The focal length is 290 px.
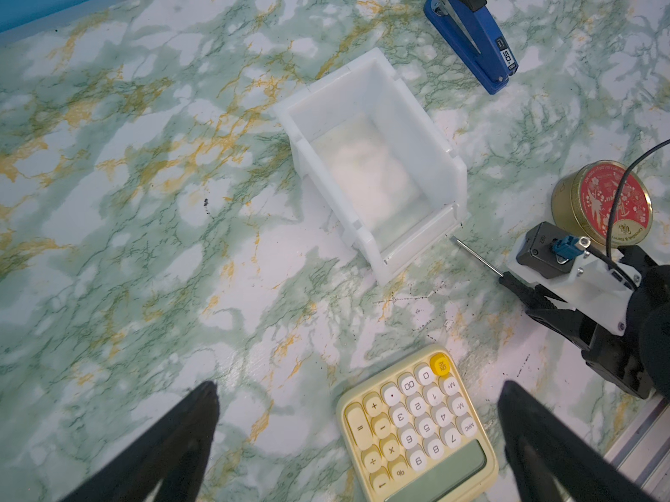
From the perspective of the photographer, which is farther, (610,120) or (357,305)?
(610,120)

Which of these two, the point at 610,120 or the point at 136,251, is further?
the point at 610,120

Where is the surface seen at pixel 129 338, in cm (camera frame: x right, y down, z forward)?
(-18.9, 7.5, 28.6)

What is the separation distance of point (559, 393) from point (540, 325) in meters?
0.069

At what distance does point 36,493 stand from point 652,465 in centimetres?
59.6

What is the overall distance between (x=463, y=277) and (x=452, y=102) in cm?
20.8

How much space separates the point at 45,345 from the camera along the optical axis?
279 mm

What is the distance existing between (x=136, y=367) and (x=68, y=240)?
0.131m

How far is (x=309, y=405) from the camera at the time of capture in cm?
29.1

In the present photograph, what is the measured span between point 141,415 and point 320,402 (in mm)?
160

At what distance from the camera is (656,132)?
370 millimetres

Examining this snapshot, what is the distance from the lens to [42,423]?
0.895 ft

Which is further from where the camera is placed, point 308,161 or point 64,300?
point 64,300

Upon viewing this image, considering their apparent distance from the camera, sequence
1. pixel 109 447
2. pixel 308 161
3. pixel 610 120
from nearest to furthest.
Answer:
pixel 308 161
pixel 109 447
pixel 610 120

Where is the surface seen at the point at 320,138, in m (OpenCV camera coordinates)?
(-0.016, -0.122, 0.327)

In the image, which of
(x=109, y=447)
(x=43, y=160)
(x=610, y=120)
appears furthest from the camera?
(x=610, y=120)

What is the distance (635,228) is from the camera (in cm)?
30.4

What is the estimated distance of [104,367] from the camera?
282mm

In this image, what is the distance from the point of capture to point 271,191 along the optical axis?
1.035 ft

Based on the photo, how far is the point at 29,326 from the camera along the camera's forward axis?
0.918ft

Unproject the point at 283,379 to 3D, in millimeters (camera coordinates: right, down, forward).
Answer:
(-48, 116, 292)

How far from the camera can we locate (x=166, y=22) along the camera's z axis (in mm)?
330

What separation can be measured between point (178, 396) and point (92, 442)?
0.073m
